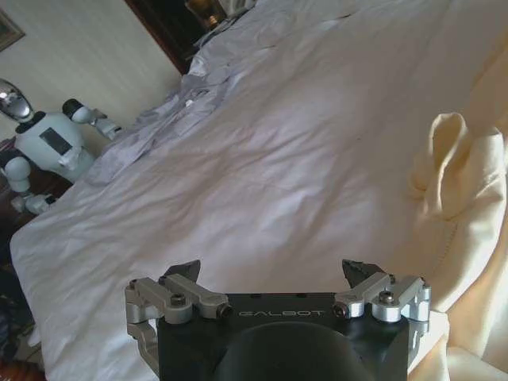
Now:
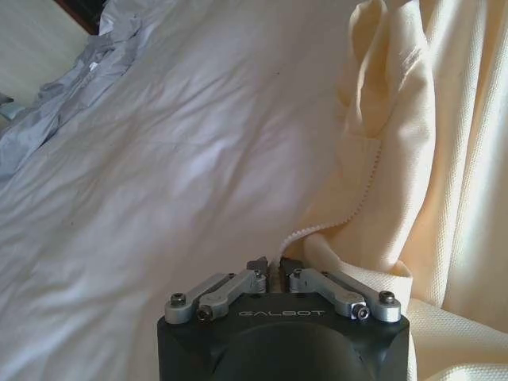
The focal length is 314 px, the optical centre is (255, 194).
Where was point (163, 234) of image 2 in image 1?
[248, 259]
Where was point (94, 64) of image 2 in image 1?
[190, 101]
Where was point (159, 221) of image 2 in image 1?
[245, 247]
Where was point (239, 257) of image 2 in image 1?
[317, 289]
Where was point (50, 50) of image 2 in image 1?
[140, 75]
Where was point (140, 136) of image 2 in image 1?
[231, 172]
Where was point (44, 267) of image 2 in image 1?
[141, 268]
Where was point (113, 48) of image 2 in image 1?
[207, 90]
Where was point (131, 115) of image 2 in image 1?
[221, 151]
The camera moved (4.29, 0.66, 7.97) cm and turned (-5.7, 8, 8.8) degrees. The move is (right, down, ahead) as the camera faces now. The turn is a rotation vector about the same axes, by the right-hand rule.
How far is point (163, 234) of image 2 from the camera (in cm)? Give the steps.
Match in image 1: (248, 259)
Lens distortion: small
Corrected for the turn = (248, 259) rotated by (5.7, -8, -8.8) degrees = (212, 231)
Shift in x = 212 - 163 = 49 px
Pixels from centre = 212 - 255 = -43 px
Depth = (focal length * move right - pixels from centre * move ahead) / shift = (314 * 4.29 - (-43) * 7.97) / 49 = (1347.06 - (-342.71)) / 49 = 1689.77 / 49 = 34.5 cm
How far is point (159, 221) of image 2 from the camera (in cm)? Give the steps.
Match in image 1: (245, 247)
Lens distortion: small
Corrected for the turn = (245, 247) rotated by (5.7, -8, -8.8) degrees = (207, 220)
Shift in x = 207 - 159 = 48 px
Pixels from centre = 207 - 255 = -48 px
Depth = (focal length * move right - pixels from centre * move ahead) / shift = (314 * 4.29 - (-48) * 7.97) / 48 = (1347.06 - (-382.56)) / 48 = 1729.62 / 48 = 36.0 cm
